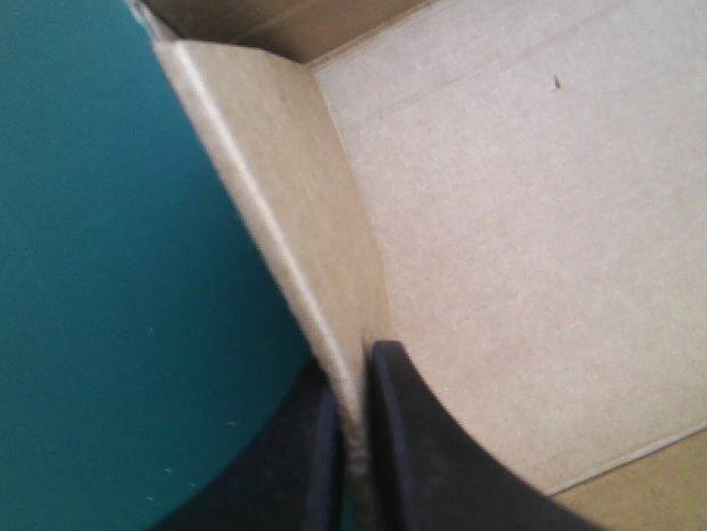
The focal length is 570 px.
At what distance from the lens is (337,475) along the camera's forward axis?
93 millimetres

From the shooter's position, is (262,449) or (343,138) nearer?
(262,449)

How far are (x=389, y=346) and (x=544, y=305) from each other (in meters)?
0.108

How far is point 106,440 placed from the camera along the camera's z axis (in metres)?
0.209

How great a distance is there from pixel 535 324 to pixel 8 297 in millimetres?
181

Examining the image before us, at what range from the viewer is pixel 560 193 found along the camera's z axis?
19.3cm

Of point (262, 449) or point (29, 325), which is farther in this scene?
point (29, 325)

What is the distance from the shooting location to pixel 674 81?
0.183 m

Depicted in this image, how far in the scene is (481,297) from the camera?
202 millimetres

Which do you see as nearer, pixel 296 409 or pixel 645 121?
pixel 296 409

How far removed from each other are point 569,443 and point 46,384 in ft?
0.620

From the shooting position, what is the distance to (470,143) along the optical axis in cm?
18.7

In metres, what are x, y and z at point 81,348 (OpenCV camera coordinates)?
(-0.094, 0.029, 0.199)

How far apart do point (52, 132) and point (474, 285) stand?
14.8 cm

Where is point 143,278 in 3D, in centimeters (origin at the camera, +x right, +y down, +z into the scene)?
(-7.1, 0.4, 19.3)

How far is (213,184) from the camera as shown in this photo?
0.186 meters

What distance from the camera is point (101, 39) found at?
0.173 meters

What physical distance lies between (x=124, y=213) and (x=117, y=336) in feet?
0.142

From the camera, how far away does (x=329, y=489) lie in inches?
3.07

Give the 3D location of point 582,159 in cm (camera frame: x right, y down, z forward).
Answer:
(7.6, -3.6, 19.0)

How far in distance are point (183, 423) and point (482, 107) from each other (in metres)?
0.151
